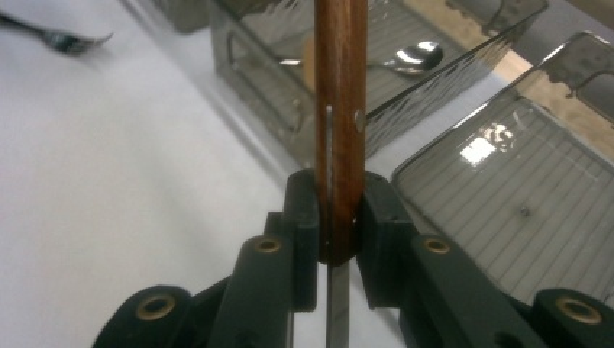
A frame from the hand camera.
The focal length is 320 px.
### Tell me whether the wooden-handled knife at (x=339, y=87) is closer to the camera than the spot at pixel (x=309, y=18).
Yes.

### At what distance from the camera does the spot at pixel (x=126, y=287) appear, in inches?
~7.2 inches.

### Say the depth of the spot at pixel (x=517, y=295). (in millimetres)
~218 millimetres.

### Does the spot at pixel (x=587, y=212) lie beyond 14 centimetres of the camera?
Yes.

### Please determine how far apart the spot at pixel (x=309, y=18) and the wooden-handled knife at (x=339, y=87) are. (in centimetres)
~26.6 centimetres.

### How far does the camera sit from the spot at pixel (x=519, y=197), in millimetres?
~261 millimetres.

